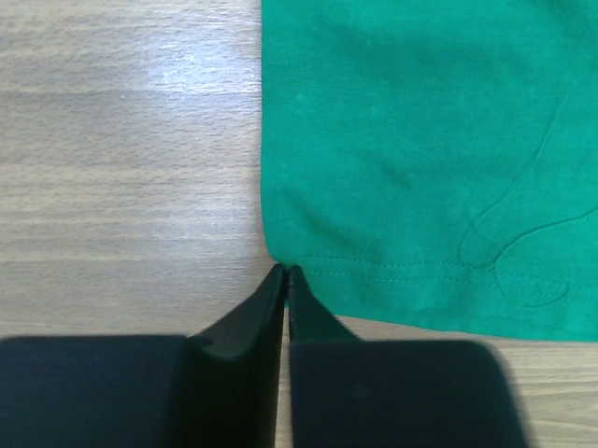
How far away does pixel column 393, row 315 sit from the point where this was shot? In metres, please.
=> roughly 0.156 m
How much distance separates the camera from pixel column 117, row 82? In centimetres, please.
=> roughly 12.9 cm
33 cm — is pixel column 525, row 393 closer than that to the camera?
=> yep
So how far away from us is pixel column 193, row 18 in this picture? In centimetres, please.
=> roughly 12.1 cm
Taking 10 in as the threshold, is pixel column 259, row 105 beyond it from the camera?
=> nope
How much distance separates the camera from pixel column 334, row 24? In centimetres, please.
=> roughly 11.9 cm
